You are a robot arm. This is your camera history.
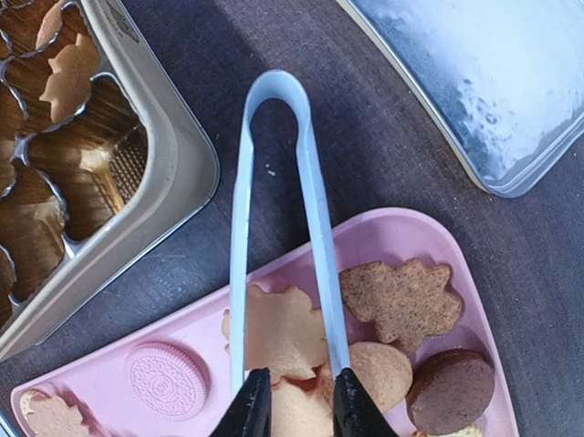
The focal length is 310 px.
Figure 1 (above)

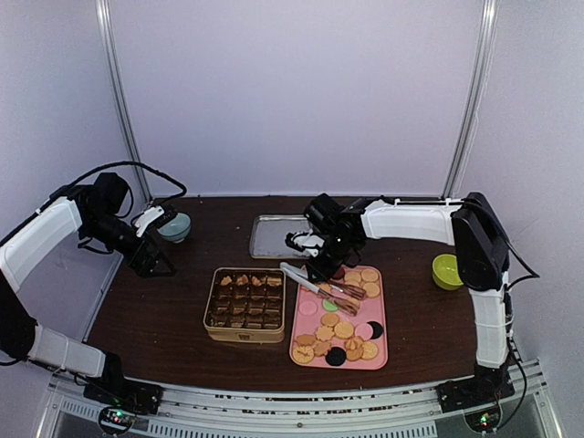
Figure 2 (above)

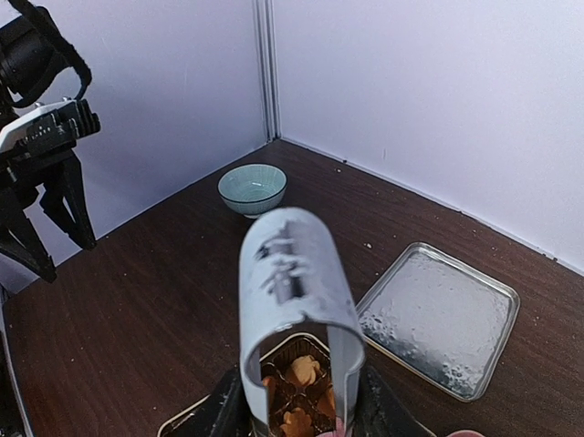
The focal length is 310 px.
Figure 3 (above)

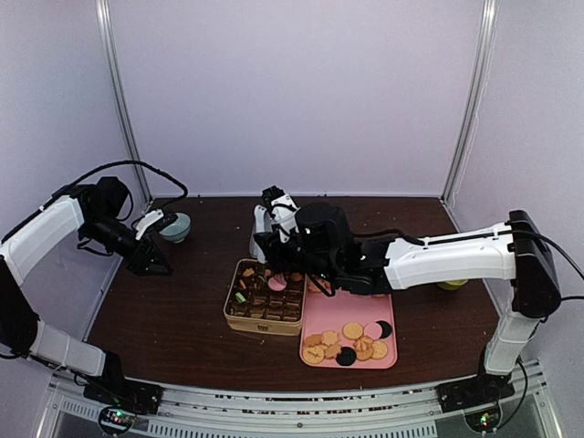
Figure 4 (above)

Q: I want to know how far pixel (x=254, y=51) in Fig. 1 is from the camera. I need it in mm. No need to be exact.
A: 126 millimeters
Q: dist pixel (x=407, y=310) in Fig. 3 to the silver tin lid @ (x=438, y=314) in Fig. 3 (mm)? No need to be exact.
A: 42 millimeters
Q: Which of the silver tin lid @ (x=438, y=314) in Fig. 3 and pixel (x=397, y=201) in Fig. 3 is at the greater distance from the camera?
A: Pixel (x=397, y=201) in Fig. 3
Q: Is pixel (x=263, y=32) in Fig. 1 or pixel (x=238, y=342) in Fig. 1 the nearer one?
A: Pixel (x=238, y=342) in Fig. 1
